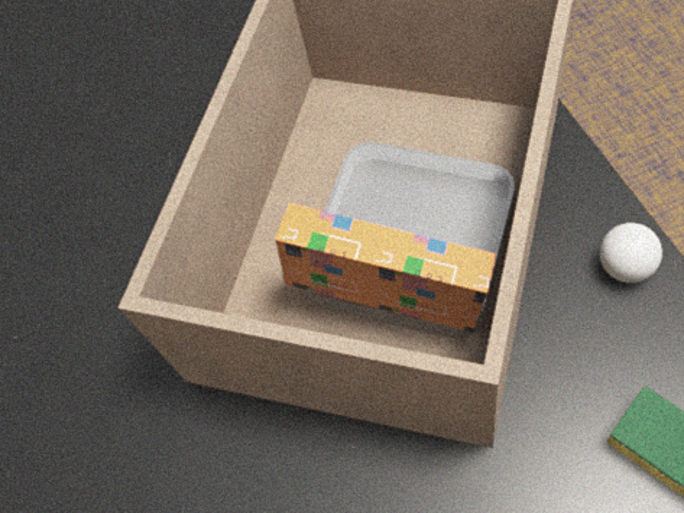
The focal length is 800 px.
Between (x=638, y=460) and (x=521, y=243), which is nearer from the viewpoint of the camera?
(x=521, y=243)

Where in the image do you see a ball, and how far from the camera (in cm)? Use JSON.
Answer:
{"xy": [631, 253], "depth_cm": 72.2}

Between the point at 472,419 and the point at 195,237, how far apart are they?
28.9 centimetres

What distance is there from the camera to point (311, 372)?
653 millimetres

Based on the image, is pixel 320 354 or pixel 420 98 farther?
pixel 420 98

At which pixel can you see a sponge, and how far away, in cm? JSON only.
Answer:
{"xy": [670, 444], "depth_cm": 66.1}

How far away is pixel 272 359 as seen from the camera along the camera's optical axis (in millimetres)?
650

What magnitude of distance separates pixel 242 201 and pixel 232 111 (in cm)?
10.0

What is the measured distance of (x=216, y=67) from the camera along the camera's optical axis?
0.979 metres

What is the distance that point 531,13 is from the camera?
0.760m

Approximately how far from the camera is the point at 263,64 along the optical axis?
79.8 cm

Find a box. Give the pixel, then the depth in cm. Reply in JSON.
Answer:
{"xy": [383, 266], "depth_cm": 66.2}

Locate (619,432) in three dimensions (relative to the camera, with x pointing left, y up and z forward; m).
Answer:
(-0.239, -0.152, 0.672)

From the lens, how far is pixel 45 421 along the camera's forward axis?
787mm

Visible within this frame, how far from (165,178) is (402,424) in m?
0.396

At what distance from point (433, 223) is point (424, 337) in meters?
0.127

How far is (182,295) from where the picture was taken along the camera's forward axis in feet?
2.348

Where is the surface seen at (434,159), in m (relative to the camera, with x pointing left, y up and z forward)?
(-0.098, 0.103, 0.838)

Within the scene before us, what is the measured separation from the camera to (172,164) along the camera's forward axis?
91.7cm
